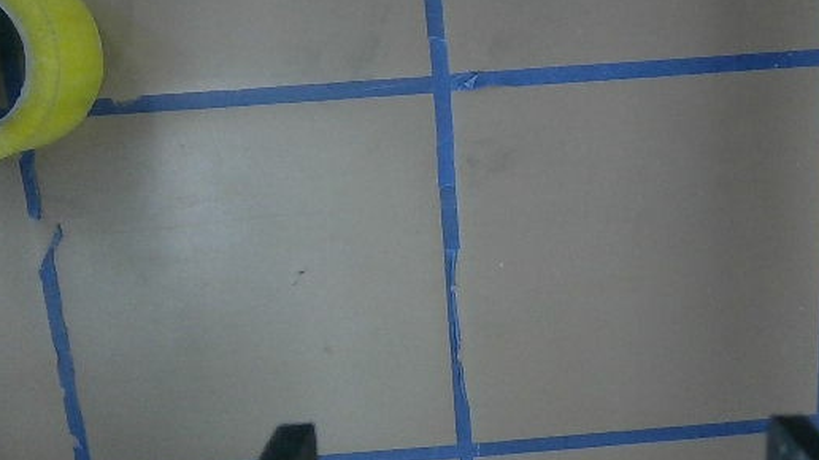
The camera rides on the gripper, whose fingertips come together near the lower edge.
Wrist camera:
**To aim the TCP right at the tape at 46,59, is that up or down in the image? Reply in plain English.**
In the gripper's camera frame, the direction toward the tape at 46,59 is up.

**Going 54 centimeters along the direction the fingers point: short of the tape at 46,59 still?**
No

**Give me the side offset to the tape at 46,59, measured from the fingertips. (in centimeters) Roughly is fine. Reply in plain English.**
The side-to-side move that centers the gripper on the tape at 46,59 is 23 centimeters to the left.

